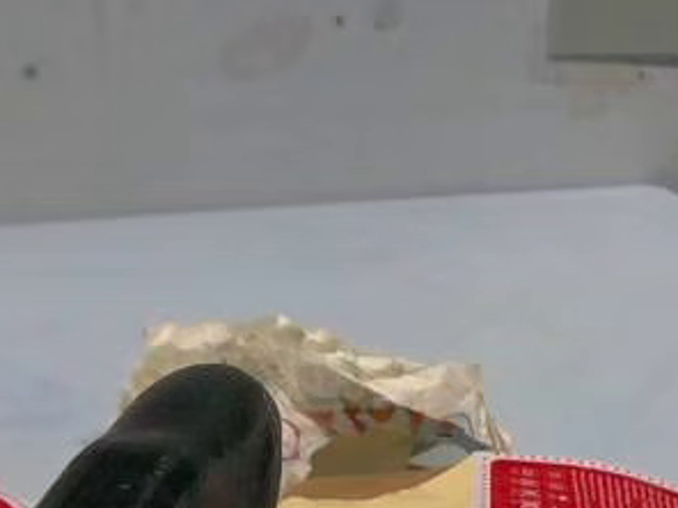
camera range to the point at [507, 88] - 88 cm
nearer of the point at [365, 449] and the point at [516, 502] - the point at [516, 502]
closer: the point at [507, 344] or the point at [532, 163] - the point at [507, 344]
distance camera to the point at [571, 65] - 88 cm
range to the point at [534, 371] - 46 cm
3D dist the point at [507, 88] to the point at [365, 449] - 62 cm
